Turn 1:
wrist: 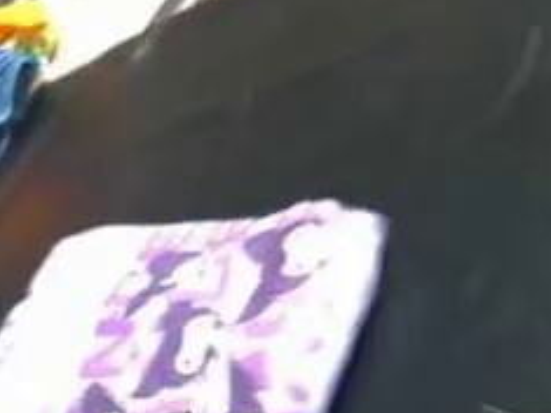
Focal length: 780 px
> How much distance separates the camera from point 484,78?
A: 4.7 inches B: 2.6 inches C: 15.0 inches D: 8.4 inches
C
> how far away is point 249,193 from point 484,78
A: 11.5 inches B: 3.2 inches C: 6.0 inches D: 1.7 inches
C
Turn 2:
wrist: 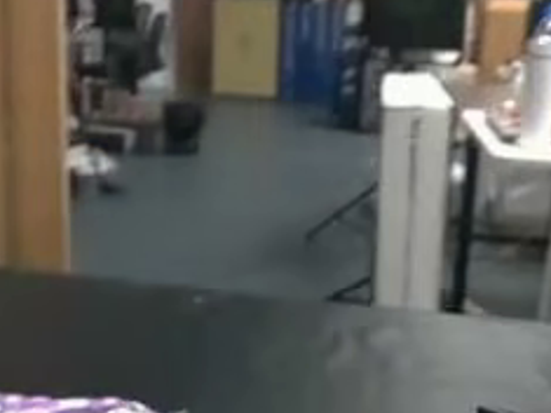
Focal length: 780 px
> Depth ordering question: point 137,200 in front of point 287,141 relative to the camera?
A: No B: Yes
B
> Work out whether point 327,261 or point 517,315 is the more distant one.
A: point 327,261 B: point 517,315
A
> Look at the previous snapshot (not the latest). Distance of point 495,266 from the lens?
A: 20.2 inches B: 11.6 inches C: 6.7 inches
B
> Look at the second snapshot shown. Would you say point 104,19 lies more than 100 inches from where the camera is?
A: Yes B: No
A
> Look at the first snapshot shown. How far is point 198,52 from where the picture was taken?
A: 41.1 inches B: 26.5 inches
B
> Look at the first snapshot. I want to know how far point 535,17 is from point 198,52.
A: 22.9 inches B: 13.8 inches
B
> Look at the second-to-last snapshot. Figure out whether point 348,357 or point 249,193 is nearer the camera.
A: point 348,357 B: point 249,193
A
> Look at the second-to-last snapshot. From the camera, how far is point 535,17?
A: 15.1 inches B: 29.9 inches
A
